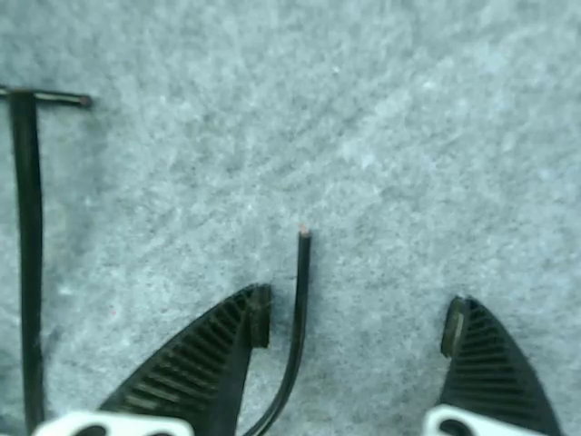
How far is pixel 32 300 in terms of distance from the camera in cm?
11.8

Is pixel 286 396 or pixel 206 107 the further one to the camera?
pixel 286 396

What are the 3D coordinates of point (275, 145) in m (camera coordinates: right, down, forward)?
(-0.006, -0.018, 0.101)

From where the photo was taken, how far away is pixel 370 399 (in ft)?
0.41

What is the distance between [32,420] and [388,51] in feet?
0.51

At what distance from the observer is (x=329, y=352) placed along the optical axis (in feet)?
0.39

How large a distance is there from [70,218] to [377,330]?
0.09 m

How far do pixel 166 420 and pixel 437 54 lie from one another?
3.68 inches

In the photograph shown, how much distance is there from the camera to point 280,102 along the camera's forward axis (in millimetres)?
98

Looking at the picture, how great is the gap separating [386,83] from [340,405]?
0.309 ft

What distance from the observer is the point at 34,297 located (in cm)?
11.8

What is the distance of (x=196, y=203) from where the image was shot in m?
0.11

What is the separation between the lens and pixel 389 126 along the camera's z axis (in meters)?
0.10

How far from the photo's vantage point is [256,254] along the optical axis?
111 millimetres

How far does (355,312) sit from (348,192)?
35 millimetres

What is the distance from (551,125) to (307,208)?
60 millimetres

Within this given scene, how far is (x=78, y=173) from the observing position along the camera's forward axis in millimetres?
108

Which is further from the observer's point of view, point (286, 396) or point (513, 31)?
point (286, 396)

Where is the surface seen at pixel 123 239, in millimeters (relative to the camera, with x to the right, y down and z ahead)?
(-49, 6, 113)

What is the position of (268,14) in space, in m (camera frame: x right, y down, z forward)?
(-0.007, -0.046, 0.092)
